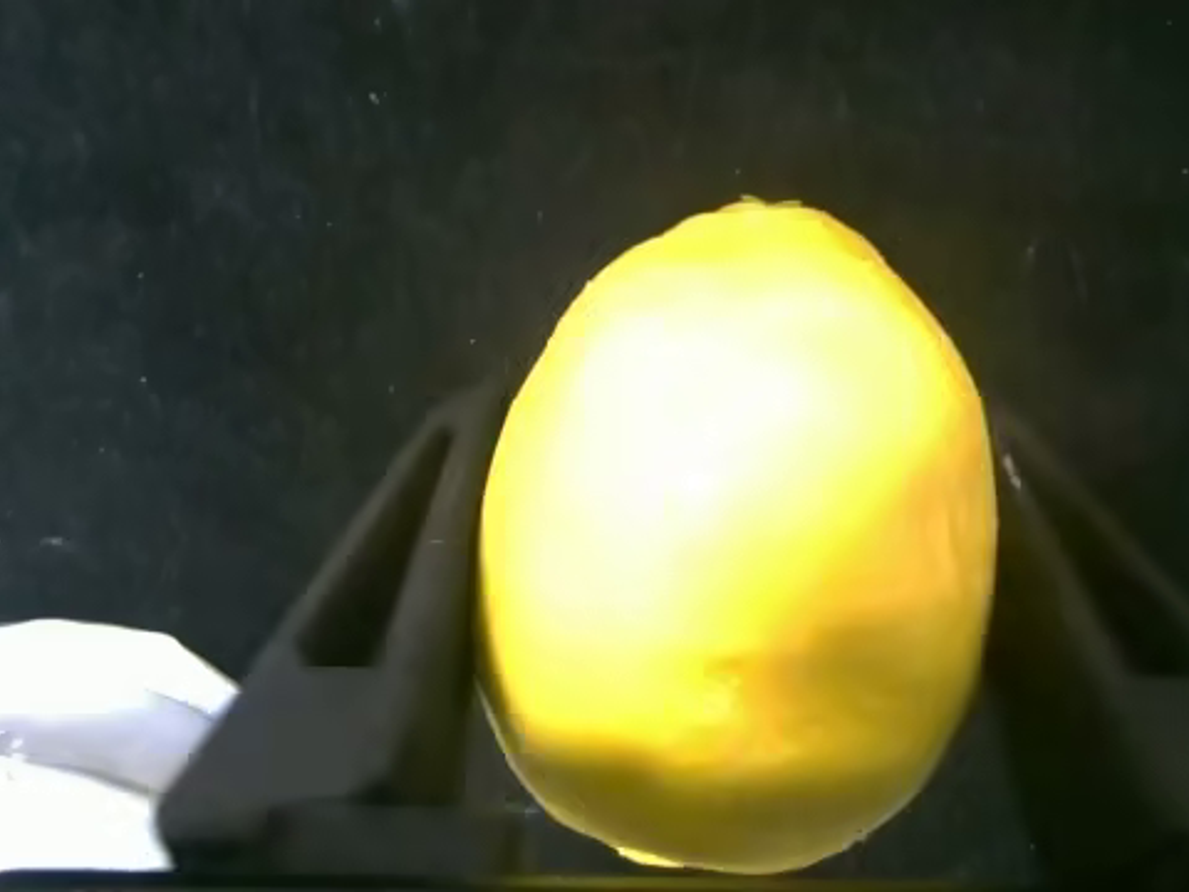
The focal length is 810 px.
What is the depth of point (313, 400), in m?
0.128
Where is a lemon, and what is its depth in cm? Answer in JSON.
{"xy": [739, 499], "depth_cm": 7.7}
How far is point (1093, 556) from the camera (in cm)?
9.3
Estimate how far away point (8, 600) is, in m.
0.139
